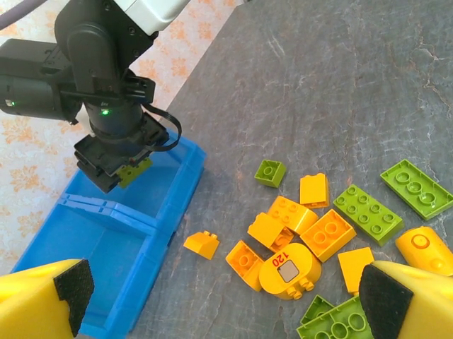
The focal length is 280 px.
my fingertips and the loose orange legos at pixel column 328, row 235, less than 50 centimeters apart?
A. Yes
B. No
A. Yes
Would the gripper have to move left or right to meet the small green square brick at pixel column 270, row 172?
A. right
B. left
A. right
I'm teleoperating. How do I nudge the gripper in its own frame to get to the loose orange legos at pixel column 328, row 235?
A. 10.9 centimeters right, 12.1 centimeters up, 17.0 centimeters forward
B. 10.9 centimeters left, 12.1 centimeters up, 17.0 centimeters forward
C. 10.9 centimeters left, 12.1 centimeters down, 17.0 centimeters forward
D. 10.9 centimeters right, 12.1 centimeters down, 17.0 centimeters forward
D. 10.9 centimeters right, 12.1 centimeters down, 17.0 centimeters forward
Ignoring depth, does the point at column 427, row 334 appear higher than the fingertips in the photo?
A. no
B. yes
A. no
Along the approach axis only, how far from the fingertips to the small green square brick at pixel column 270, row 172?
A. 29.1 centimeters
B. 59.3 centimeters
A. 29.1 centimeters
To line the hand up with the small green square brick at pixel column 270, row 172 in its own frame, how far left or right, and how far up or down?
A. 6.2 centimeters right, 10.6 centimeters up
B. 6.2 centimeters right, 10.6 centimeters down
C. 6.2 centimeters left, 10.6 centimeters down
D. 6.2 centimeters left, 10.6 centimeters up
B. 6.2 centimeters right, 10.6 centimeters down
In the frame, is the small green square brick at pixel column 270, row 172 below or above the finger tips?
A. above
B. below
A. above
